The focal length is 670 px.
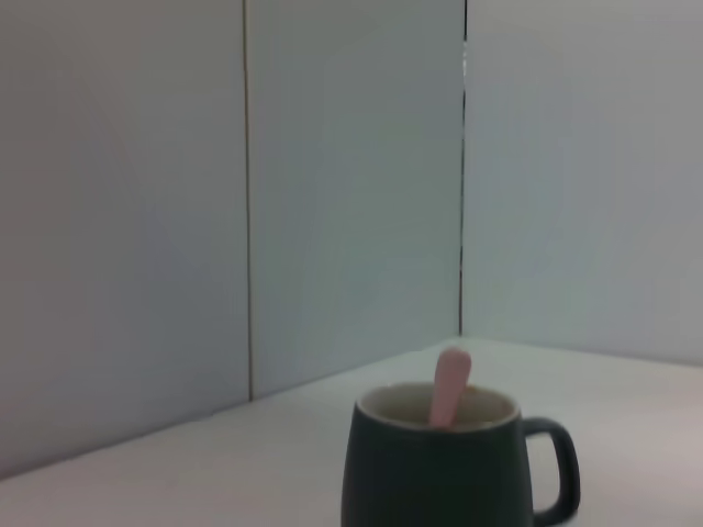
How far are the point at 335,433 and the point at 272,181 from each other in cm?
23.2

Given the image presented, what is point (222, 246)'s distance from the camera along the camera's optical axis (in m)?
0.574

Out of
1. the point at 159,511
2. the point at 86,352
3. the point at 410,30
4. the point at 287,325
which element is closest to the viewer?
the point at 159,511

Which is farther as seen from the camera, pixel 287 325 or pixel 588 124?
pixel 588 124

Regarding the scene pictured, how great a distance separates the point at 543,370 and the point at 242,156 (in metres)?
0.395

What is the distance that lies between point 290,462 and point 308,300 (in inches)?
8.50

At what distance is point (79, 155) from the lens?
47.3 cm

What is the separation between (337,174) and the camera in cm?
68.3

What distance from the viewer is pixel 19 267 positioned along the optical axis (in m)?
0.456

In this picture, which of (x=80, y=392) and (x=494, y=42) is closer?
(x=80, y=392)

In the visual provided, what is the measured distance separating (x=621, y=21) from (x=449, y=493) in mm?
653

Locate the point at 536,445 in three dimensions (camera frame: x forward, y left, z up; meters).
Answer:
(0.505, -0.144, -0.134)

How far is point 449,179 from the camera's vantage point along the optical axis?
859 millimetres

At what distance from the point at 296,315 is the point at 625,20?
49.1 centimetres

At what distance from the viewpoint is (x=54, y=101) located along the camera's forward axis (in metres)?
0.458

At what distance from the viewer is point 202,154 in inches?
21.64

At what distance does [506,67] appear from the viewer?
83.8 centimetres

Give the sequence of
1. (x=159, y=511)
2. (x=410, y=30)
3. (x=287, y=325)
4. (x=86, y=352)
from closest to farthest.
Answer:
(x=159, y=511) < (x=86, y=352) < (x=287, y=325) < (x=410, y=30)

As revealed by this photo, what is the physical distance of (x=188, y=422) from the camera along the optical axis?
0.567 metres

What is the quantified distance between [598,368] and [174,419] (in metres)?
0.453

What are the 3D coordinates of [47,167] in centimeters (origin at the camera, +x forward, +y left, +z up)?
(46.0, 20.2, 6.7)

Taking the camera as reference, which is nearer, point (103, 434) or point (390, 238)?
point (103, 434)

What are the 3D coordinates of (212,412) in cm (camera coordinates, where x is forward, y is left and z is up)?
(58.7, 11.5, -12.8)
